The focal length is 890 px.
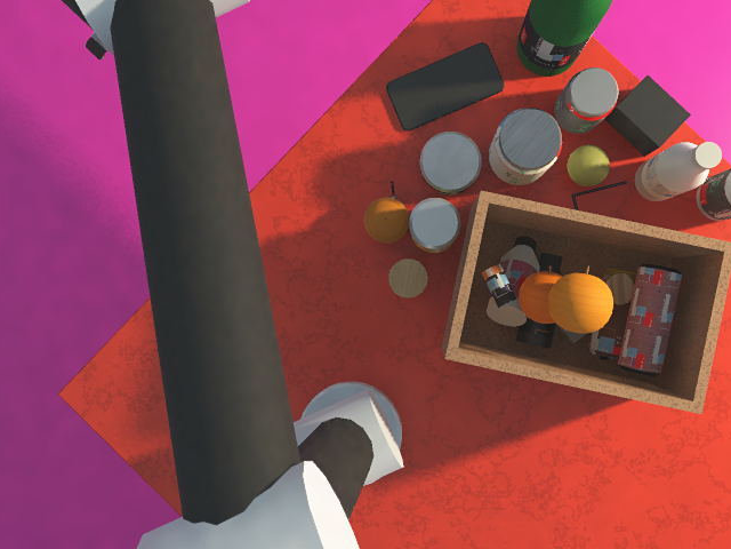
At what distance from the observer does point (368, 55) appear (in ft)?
6.582

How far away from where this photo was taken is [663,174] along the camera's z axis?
1098mm

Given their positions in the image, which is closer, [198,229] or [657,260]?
[198,229]

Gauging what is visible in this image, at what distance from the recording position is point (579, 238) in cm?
122.7

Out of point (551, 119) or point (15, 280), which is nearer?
point (551, 119)

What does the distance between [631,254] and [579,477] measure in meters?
0.319

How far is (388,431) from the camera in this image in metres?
1.149

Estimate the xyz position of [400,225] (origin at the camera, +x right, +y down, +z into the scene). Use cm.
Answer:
(4.7, -6.6, 120.8)

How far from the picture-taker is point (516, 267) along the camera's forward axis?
3.820 ft

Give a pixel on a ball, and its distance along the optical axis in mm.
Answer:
(588,165), 1187 mm

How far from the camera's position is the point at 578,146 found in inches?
48.97

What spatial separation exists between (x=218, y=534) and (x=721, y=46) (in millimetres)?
1782

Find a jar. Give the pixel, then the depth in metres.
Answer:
[524,145], 1.108 metres

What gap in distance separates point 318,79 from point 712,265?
3.861 ft

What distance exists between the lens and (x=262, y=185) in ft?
4.177

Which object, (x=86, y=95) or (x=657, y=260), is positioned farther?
(x=86, y=95)

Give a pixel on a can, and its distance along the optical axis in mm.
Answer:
[450,162], 1221 mm

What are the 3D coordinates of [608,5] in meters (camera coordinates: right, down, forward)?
(0.277, -0.307, 1.009)

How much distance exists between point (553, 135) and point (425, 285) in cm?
25.9

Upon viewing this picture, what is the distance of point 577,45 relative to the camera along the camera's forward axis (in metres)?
1.099
